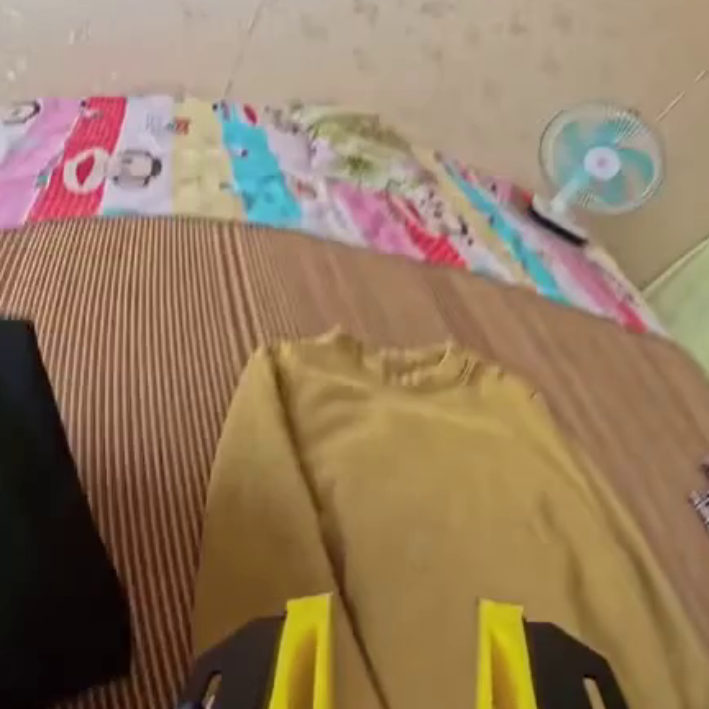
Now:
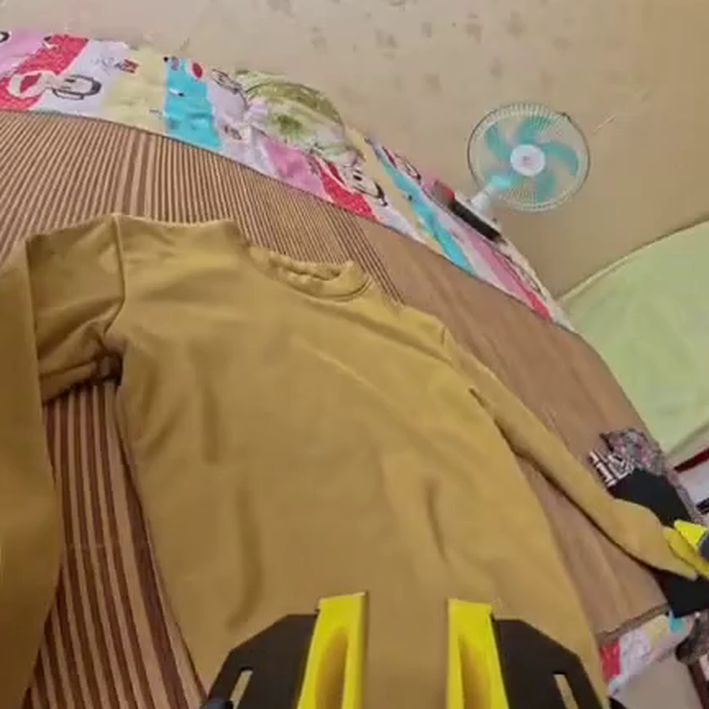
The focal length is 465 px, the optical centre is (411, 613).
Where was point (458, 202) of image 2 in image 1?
[538, 210]
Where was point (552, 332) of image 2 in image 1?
[647, 348]
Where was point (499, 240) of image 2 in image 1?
[585, 245]
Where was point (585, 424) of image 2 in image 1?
[685, 457]
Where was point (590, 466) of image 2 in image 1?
[690, 509]
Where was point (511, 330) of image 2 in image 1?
[610, 365]
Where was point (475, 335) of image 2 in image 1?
[577, 387]
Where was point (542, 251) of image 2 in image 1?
[629, 247]
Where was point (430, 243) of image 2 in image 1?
[521, 279]
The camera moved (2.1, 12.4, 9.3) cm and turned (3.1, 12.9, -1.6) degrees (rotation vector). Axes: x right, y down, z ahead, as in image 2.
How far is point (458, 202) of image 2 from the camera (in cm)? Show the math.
Match in image 1: (538, 210)
Lens distortion: too large to triangulate
Depth: about 113.2 cm
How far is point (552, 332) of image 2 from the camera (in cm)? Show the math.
Match in image 1: (647, 348)
Lens distortion: too large to triangulate
Depth: about 106.7 cm
